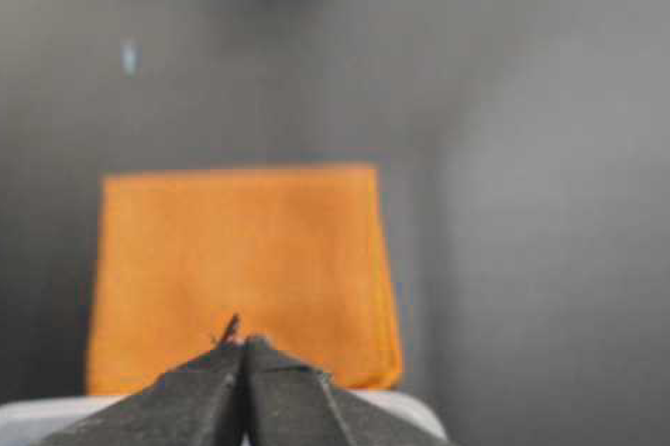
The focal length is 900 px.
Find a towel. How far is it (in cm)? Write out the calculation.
Pixel: (244, 250)
Edge pixels: (97, 281), (389, 276)
Apparent size = √((389 - 97)² + (281 - 276)²) = 292 px
Real size ≈ 15.9 cm
Depth = focal length × real size / apparent size = 900 × 15.9 / 292 = 49.0 cm
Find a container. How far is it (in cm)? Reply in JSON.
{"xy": [419, 407], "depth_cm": 38.6}
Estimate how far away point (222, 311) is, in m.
0.47
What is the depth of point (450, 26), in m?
0.58
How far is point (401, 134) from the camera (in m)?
0.54
